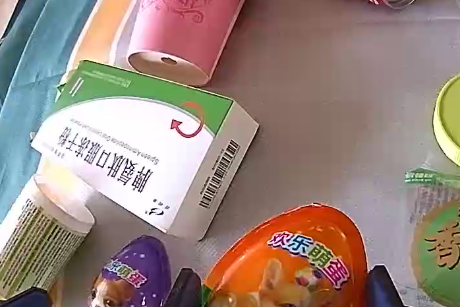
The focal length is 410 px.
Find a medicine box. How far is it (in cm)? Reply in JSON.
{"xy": [151, 146], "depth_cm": 20.3}
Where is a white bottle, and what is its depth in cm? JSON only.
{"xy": [39, 239], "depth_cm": 20.0}
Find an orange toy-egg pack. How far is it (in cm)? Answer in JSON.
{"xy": [289, 299], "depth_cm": 10.8}
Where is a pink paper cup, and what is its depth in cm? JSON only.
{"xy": [191, 2], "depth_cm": 20.8}
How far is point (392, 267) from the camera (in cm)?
17.7
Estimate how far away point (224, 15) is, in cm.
22.5
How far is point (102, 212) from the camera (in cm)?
24.2
